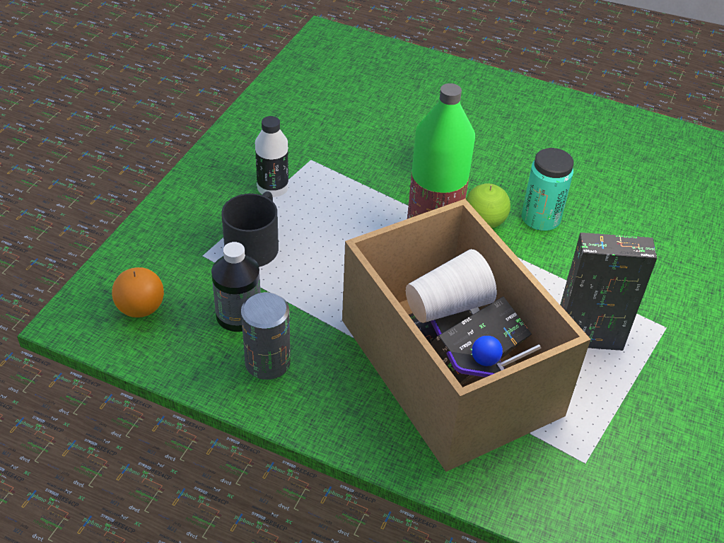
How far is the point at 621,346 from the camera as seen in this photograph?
1.462m

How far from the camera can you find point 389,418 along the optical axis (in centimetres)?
136.9

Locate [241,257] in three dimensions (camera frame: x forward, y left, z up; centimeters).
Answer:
(138.8, 17.1, 2.0)

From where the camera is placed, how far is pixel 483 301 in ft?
4.383

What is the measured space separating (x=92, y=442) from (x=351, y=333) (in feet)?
3.945

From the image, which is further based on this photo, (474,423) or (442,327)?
(442,327)

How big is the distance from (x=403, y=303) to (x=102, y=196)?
178.5 centimetres

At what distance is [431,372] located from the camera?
1244mm

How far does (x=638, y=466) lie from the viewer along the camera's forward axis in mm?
1332

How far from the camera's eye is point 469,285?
131.7 cm

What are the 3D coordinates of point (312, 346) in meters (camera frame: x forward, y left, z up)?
(1.454, 0.073, -0.112)

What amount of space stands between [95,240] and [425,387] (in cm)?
186.9

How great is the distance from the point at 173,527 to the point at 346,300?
1078 millimetres

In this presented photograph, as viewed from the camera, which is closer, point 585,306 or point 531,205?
point 585,306

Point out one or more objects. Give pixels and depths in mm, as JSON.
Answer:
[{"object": "cup", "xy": [452, 288], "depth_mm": 1312}]

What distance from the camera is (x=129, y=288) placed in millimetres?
1432

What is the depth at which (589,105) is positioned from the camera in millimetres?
1897

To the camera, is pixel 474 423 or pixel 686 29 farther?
pixel 686 29
